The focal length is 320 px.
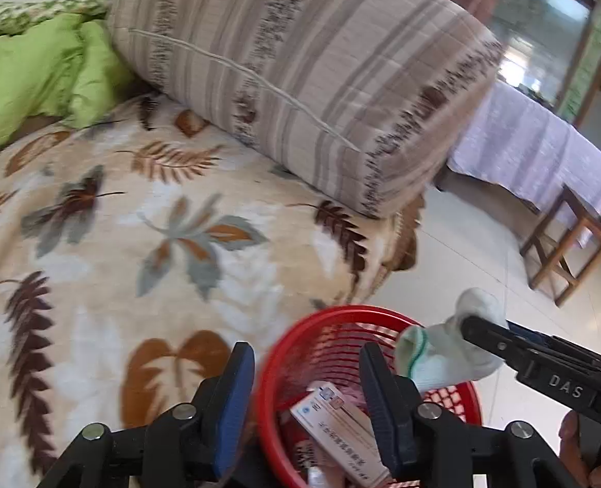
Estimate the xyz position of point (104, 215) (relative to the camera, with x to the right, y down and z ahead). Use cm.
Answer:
(-23.5, -3.8, 32.7)

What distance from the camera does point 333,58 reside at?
348 mm

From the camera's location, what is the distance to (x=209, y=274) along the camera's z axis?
0.298 m

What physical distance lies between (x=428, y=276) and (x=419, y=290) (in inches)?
3.98

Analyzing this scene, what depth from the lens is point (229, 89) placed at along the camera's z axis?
1.541 ft

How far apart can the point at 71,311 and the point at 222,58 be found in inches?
16.91

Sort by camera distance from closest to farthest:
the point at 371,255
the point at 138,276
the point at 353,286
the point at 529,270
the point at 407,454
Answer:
the point at 407,454 < the point at 138,276 < the point at 353,286 < the point at 371,255 < the point at 529,270

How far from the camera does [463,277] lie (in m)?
1.151

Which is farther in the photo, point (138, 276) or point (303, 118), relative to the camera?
point (303, 118)

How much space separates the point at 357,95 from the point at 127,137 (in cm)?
39.3

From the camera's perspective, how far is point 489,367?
0.190 meters

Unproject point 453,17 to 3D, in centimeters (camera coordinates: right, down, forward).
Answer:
(17.5, -27.3, 27.0)

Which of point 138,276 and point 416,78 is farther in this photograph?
point 416,78

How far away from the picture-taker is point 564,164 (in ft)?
4.073

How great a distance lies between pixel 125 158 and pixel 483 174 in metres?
1.764

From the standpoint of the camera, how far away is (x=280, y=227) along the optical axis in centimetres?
37.8

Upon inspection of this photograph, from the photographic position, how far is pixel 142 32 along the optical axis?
0.479m

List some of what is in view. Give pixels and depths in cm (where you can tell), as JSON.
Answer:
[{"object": "wooden stool", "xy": [567, 246], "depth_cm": 110.0}, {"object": "green duvet", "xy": [1, 96]}, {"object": "white medicine box", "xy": [340, 433], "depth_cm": 24.7}, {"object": "large striped pillow", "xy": [310, 60], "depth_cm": 36.6}, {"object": "red mesh basket", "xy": [335, 333]}, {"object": "leaf-patterned blanket", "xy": [104, 246], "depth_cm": 29.0}]
